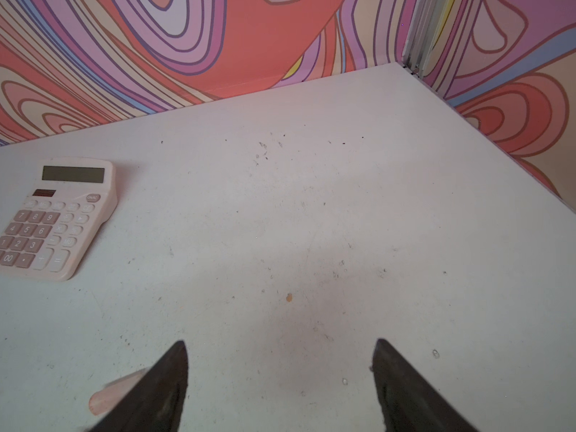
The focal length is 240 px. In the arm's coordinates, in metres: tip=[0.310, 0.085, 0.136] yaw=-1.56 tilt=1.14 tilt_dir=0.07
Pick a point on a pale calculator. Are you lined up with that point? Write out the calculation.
Pale calculator: pixel (53, 220)
Going straight down, the gripper lands at: (292, 387)
Offset right in the image ≈ -0.278 m
Offset up in the image ≈ 0.160 m
Image right, in the arm's axes = (cos(yaw), sin(yaw)) = (cos(-1.56), sin(-1.56)) = (0.011, -1.000)
Image up, in the arm's axes = (-sin(yaw), cos(yaw)) = (1.000, 0.011)
Move = offset right × image right + offset up × image up = -0.278 × (0.011, -1.000) + 0.160 × (1.000, 0.011) = (0.157, 0.280) m
Target = tip + move = (0.310, 0.085) + (0.157, 0.280) = (0.467, 0.365) m
Length of the move = √(0.157² + 0.280²) = 0.321 m
Lined up (within 0.02 m)? 0.321 ≥ 0.02, so no
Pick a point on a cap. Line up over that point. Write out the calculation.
Cap: pixel (113, 392)
Going straight down, the gripper lands at: (292, 387)
Offset right in the image ≈ -0.146 m
Offset up in the image ≈ -0.001 m
Image right, in the arm's axes = (cos(yaw), sin(yaw)) = (cos(-1.56), sin(-1.56)) = (0.011, -1.000)
Image up, in the arm's axes = (-sin(yaw), cos(yaw)) = (1.000, 0.011)
Move = offset right × image right + offset up × image up = -0.146 × (0.011, -1.000) + (-0.001) × (1.000, 0.011) = (-0.003, 0.146) m
Target = tip + move = (0.310, 0.085) + (-0.003, 0.146) = (0.307, 0.231) m
Length of the move = √((-0.003)² + 0.146²) = 0.146 m
Lined up already (within 0.02 m)? 0.146 ≥ 0.02, so no
